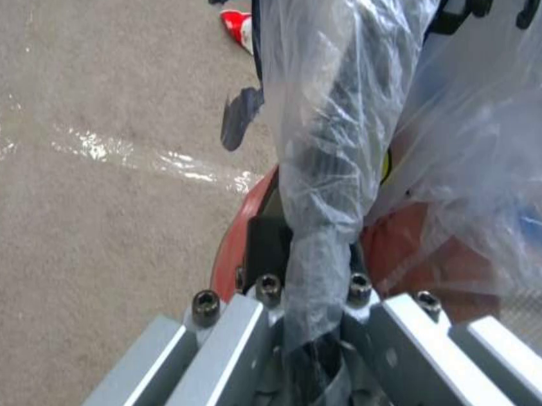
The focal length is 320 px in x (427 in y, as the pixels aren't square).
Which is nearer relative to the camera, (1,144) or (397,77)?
(397,77)

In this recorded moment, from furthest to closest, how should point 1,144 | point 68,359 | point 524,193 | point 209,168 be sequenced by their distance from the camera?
point 209,168
point 1,144
point 68,359
point 524,193

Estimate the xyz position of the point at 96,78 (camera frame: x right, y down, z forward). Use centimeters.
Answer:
(-33.9, -18.2, 60.3)

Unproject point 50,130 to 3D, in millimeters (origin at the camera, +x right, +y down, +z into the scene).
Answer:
(-376, -93, 524)

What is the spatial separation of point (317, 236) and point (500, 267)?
0.539 ft

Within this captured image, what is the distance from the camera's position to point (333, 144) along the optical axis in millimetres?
96

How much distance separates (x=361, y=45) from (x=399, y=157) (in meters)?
0.096

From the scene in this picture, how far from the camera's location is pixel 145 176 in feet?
1.863

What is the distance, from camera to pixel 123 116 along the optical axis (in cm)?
59.6

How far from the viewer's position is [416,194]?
7.42 inches

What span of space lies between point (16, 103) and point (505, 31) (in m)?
0.657

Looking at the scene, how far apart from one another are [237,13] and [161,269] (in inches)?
22.11

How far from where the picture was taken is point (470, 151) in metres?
0.175

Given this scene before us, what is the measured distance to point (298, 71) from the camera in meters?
0.101

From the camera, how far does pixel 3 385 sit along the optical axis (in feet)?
1.237

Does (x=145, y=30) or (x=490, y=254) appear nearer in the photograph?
(x=490, y=254)

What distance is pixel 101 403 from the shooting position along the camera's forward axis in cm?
6.3

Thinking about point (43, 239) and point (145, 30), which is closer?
point (43, 239)

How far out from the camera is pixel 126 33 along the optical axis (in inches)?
26.73

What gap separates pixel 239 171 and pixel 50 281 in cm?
36.3

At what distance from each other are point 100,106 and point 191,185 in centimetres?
20.2

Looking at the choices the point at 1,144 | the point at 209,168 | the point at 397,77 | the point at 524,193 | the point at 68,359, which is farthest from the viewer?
the point at 209,168

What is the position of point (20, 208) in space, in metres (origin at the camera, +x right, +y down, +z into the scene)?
(-0.377, 0.006, 0.459)
